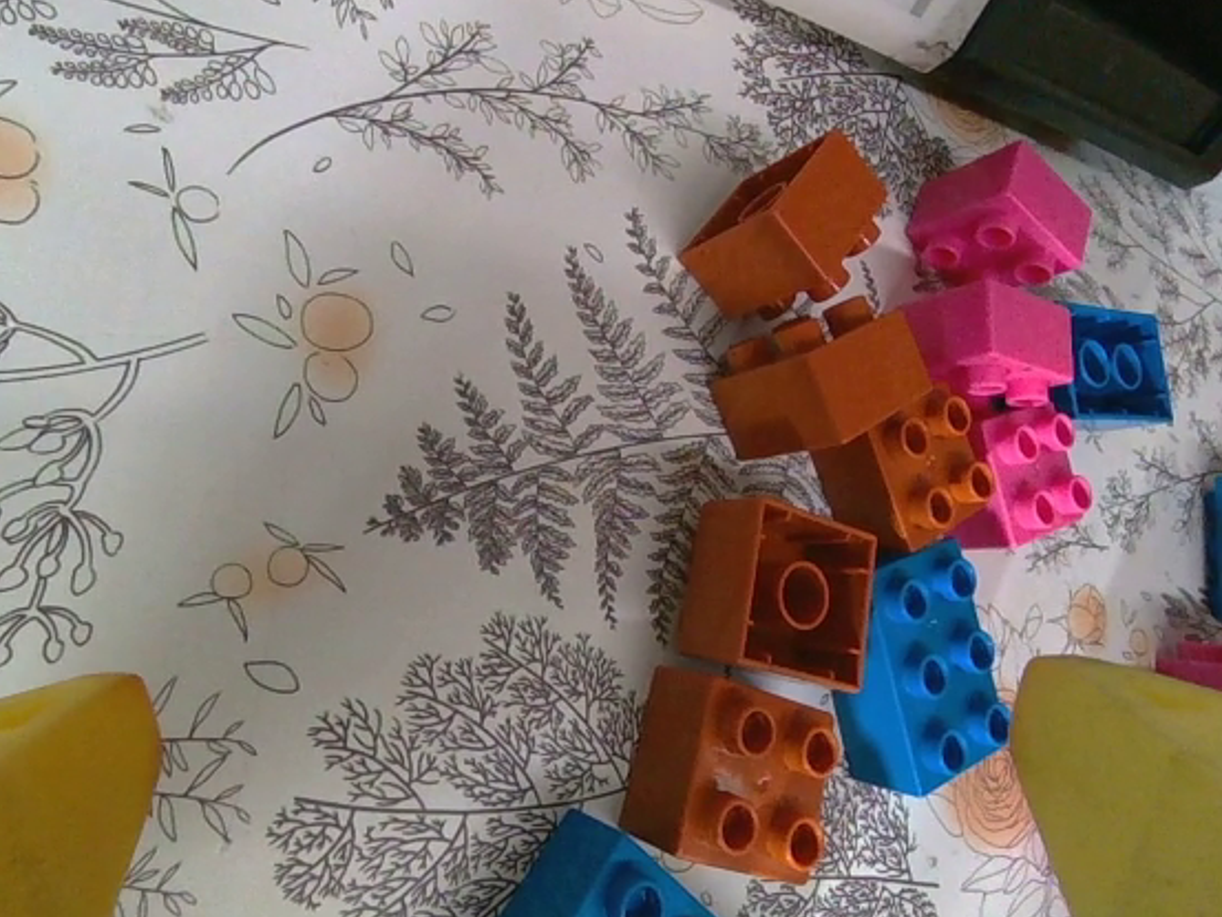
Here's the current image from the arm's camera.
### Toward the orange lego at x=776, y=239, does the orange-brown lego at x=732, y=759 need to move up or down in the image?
up

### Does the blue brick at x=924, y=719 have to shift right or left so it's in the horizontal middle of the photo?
left

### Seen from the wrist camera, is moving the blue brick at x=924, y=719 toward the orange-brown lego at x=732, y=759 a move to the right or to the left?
left

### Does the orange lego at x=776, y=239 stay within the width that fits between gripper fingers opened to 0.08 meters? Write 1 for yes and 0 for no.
1

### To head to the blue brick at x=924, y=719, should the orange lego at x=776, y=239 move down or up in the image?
down

